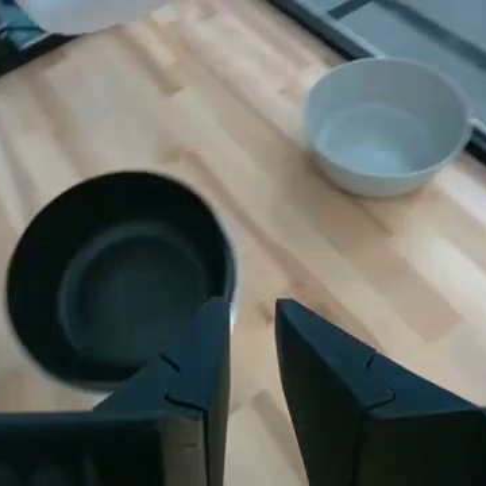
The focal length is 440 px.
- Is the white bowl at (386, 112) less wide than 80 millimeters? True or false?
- false
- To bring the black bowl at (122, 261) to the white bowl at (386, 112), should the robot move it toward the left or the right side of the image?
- right
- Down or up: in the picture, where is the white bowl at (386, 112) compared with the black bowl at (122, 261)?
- up
